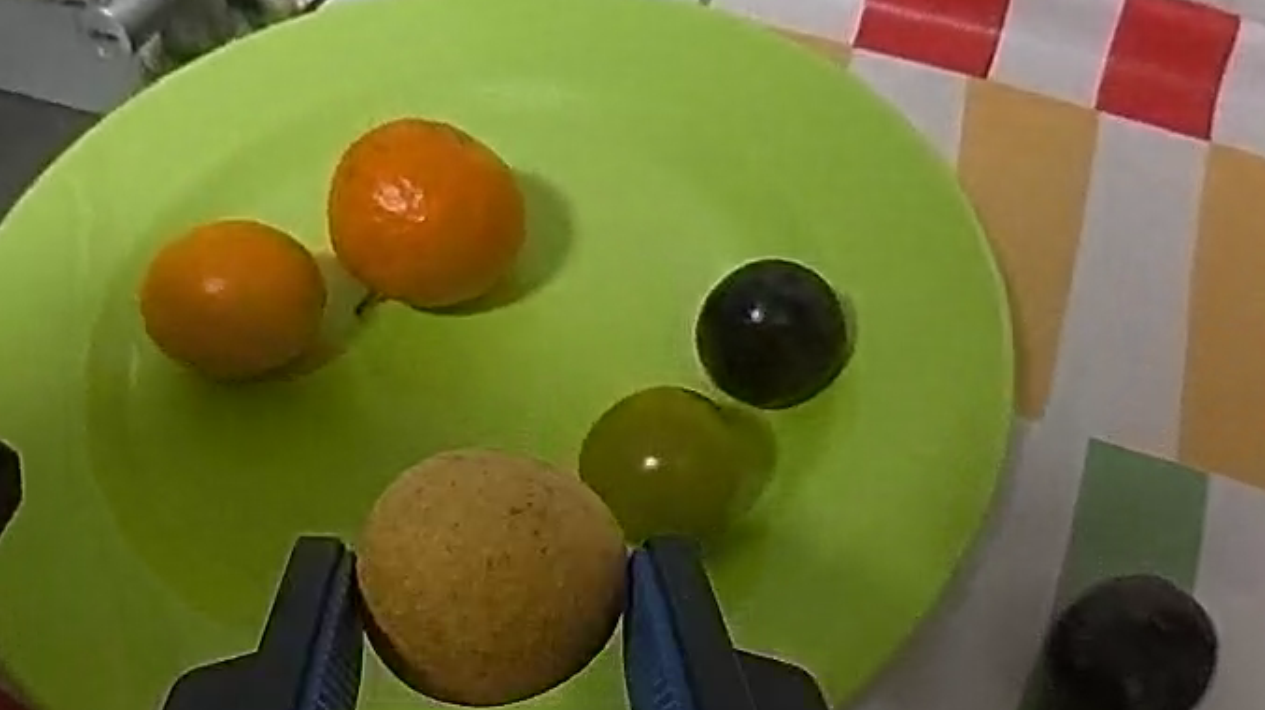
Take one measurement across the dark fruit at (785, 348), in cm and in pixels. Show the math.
Physical size ≈ 2.8 cm
Opposite edges: (719, 282), (825, 388)
Size in the image = √((825 - 719)² + (388 - 282)²) = 150 px
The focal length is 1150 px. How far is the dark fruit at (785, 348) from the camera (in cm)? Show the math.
Depth = focal length · physical size / size in the image = 1150 · 2.8 / 150 = 21.5 cm
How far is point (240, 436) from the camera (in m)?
0.227
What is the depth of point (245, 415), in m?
0.231
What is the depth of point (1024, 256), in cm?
24.4
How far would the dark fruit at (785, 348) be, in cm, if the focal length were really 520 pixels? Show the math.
Depth = focal length · physical size / size in the image = 520 · 2.8 / 150 = 9.7 cm
